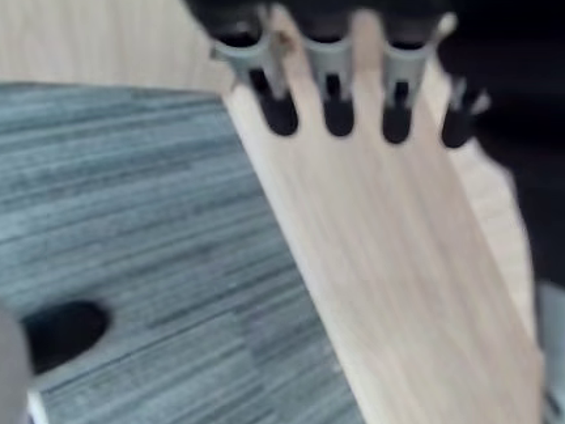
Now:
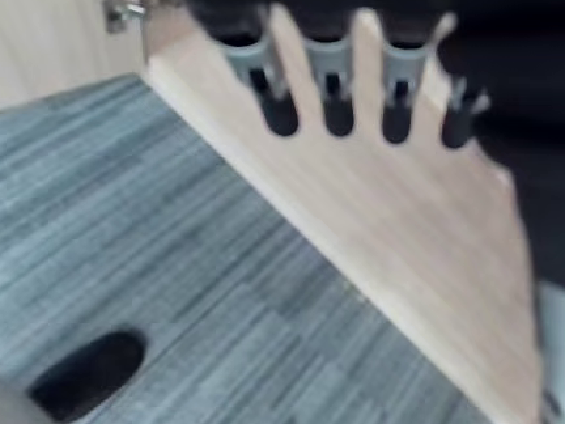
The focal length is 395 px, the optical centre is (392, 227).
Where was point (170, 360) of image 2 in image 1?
[129, 365]
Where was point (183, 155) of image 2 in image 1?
[229, 175]
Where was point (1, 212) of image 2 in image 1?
[45, 170]
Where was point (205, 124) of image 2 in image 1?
[260, 156]
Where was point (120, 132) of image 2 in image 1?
[183, 137]
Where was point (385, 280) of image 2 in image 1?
[366, 360]
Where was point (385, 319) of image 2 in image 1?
[351, 399]
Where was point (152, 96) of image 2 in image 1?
[225, 116]
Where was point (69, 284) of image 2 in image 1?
[72, 257]
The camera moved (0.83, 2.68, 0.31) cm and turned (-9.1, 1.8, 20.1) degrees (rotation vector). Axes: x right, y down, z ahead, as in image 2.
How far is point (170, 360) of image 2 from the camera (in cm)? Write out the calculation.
Same point in image 1: (129, 365)
Lens distortion: small
Without the rotation = (129, 365) rotated by (9.1, -1.8, -20.1) degrees = (178, 380)
Disparity in y = 380 - 360 = 20 px
Pixels from centre = 380 - 227 = 153 px
Depth = (focal length * move down - pixels from centre * move ahead) / disparity = (395 * 2.68 - 153 * 0.31) / 20 = (1058.6 - 47.43) / 20 = 1011.17 / 20 = 50.6 cm
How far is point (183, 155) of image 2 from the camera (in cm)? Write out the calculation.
Same point in image 1: (229, 175)
Lens distortion: small
Without the rotation = (229, 175) rotated by (9.1, -1.8, -20.1) degrees = (191, 174)
Disparity in y = 174 - 155 = 19 px
Pixels from centre = 174 - 227 = -53 px
Depth = (focal length * move down - pixels from centre * move ahead) / disparity = (395 * 2.68 - (-53) * 0.31) / 19 = (1058.6 - (-16.43)) / 19 = 1075.03 / 19 = 56.6 cm
